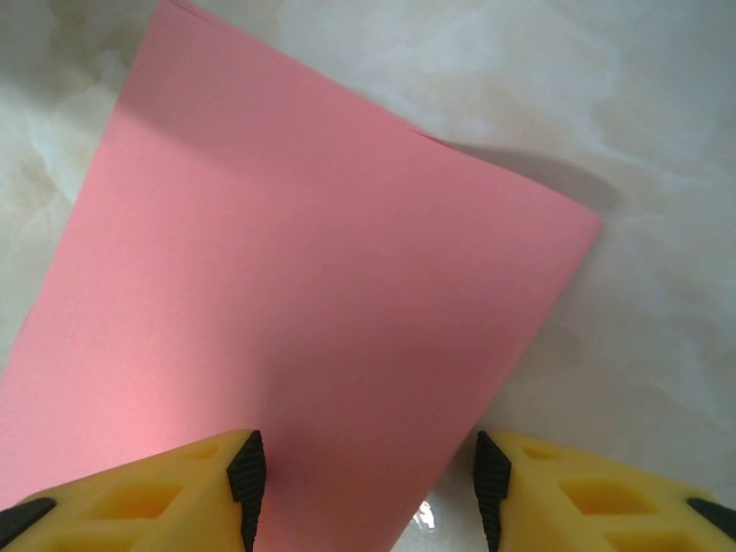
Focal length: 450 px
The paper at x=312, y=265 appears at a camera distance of 9.1 cm.
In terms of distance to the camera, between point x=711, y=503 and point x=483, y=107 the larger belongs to point x=483, y=107.
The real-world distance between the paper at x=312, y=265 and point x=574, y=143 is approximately 5.5 cm.
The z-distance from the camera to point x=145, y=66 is 9.2 cm.
